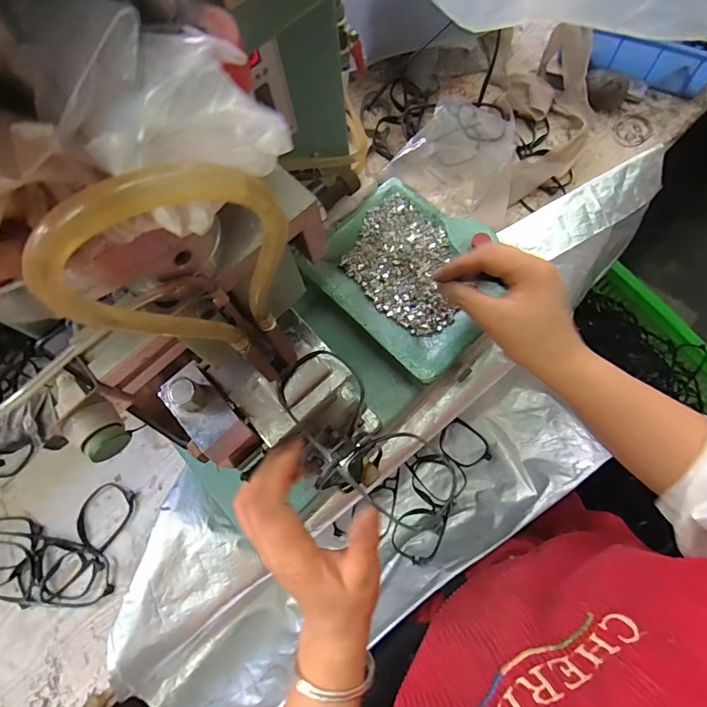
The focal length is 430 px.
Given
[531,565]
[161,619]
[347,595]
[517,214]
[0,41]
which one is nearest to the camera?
[0,41]

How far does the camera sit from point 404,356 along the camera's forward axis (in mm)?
401

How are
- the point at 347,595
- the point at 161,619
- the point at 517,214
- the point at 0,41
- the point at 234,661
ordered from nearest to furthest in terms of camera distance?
the point at 0,41 → the point at 347,595 → the point at 161,619 → the point at 234,661 → the point at 517,214

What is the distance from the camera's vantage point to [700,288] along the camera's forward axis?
1.441 meters

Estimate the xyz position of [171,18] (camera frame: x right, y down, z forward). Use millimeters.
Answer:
(-51, -94, 121)

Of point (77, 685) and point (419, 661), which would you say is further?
point (77, 685)

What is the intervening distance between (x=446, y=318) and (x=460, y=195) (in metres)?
0.203

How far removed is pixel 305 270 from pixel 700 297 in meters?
1.592

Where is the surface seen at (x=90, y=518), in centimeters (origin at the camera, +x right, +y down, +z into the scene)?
(-27.1, 17.0, 44.6)

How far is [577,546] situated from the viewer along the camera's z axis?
1.097 feet

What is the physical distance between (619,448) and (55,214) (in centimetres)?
39.4

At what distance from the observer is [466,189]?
0.535 meters

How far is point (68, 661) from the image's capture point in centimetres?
40.6

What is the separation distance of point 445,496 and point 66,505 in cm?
41.5

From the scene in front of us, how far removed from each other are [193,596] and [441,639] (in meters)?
0.236

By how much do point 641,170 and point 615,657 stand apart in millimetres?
488

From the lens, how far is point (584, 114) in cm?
54.1

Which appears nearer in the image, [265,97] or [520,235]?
[265,97]

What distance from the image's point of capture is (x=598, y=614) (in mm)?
256

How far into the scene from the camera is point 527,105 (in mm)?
556

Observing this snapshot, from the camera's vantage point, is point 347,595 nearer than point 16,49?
No

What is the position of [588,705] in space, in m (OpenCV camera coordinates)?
(0.114, 0.171, 0.210)

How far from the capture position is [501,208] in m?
0.510
